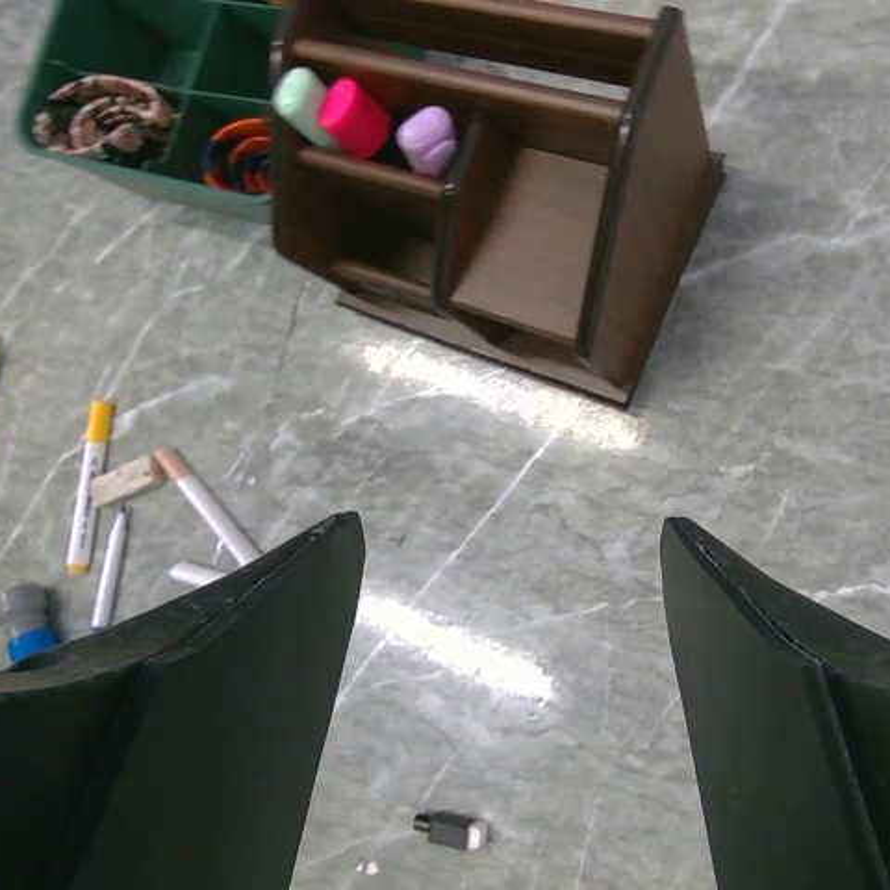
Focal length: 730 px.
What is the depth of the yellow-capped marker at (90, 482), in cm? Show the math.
Physical size: about 12.3 cm
Endpoints: (76, 574), (103, 402)
Size in the image = sqrt((103 - 76)^2 + (574 - 402)^2) = 174 px
Distance = focal length * physical size / size in the image = 730 * 12.3 / 174 = 51.6 cm
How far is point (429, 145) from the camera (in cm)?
31.5
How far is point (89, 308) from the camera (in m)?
0.545
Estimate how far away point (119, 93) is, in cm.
48.0
